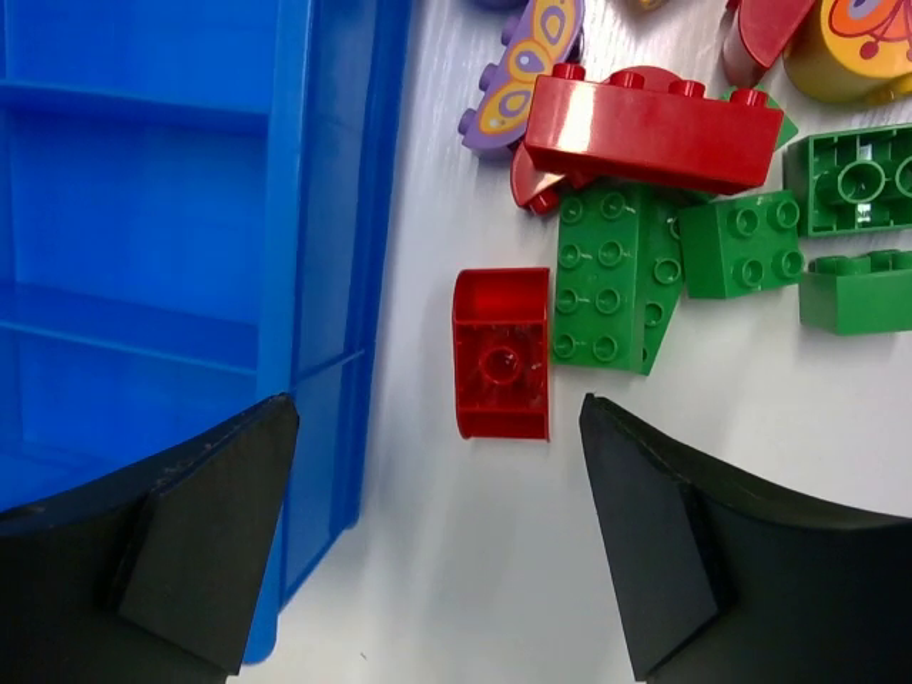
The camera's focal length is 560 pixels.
If y increases upward from the bottom of the image, is the y of the red lego located at x=499, y=302 minus the y of the red curved plastic brick located at x=764, y=24 negative or positive?
Answer:
negative
If a tool sweeps the green brick located at x=738, y=242 rightward in the camera image, does the green brick located at x=738, y=242 get closer to the red lego located at x=499, y=302?
Answer:
no
To get the green brick located at x=738, y=242 more centred, should the arm rotate the camera a bit right?
Answer:
yes
If the camera turned toward the bright blue plastic tray located at x=197, y=148 and badly overshot, from which edge of the view would the bright blue plastic tray located at x=197, y=148 leave, left or right?
Answer:
right
Between the red lego located at x=499, y=302 and the red curved plastic brick located at x=764, y=24, which would max() with key set to pixel x return, the red lego located at x=499, y=302 or the red curved plastic brick located at x=764, y=24?
Answer:
the red curved plastic brick
